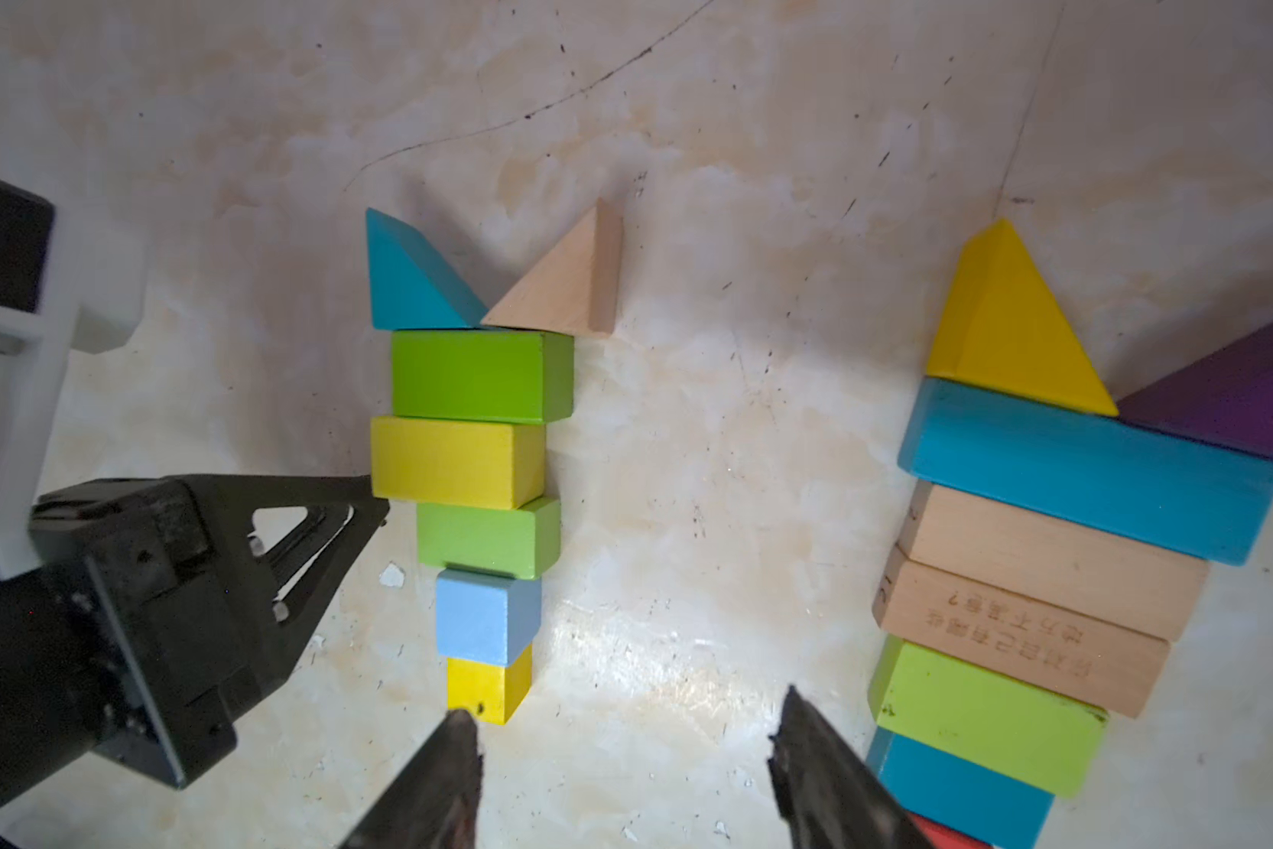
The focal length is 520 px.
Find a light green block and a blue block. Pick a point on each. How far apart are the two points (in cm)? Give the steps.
Light green block: at (979, 715), depth ≈ 16.5 cm
Blue block: at (1183, 495), depth ≈ 14.6 cm
Difference across the image ≈ 8.1 cm
Depth difference = 16.5 − 14.6 = 1.9 cm
Distance = √(difference across the image² + depth difference²) = √(8.1² + 1.9²) = 8.3 cm
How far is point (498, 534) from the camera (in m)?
0.190
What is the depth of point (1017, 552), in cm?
15.8
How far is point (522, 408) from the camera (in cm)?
17.8
